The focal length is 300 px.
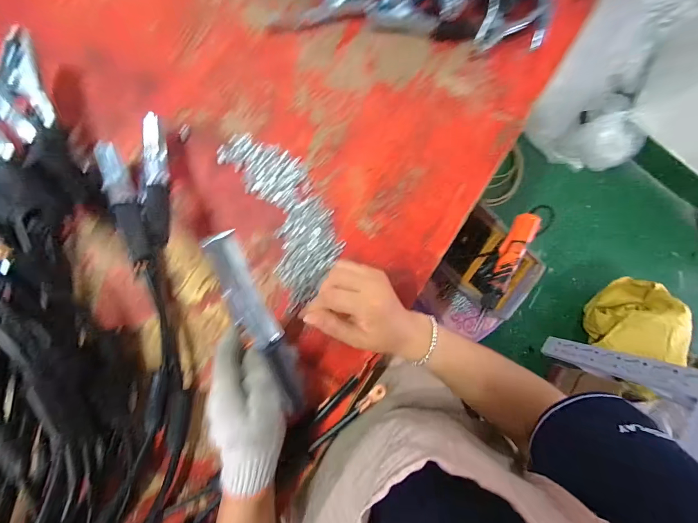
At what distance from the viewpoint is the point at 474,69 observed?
16.25 inches

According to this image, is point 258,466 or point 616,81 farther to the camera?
point 616,81

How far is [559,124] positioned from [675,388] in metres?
1.096

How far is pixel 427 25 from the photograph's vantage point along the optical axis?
39.4 cm

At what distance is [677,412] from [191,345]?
4.414 ft

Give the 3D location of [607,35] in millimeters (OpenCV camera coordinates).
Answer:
(894, -782, 1050)

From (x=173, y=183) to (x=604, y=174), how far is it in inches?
72.34

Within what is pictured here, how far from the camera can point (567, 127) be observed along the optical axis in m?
1.350

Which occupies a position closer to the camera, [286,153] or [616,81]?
[286,153]

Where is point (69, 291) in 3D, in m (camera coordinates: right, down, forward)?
(-0.294, 0.032, 0.318)

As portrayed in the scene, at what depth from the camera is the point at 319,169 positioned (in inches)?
14.60

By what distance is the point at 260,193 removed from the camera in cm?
35.7

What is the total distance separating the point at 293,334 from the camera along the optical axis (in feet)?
1.158

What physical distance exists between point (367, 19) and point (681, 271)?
6.621 feet

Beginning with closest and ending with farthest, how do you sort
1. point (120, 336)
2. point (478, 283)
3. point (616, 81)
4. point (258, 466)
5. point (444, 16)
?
point (258, 466) → point (120, 336) → point (444, 16) → point (478, 283) → point (616, 81)

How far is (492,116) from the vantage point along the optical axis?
0.421 m

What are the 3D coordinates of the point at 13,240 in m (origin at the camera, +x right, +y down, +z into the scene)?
(-0.315, -0.020, 0.284)

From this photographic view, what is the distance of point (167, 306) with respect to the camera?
33.3 centimetres

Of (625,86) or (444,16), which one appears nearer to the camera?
(444,16)

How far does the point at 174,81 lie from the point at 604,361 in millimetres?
1418

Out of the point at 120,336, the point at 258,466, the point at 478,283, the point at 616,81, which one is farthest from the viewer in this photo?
the point at 616,81

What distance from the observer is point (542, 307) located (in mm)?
1380

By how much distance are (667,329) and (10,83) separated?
1776 mm
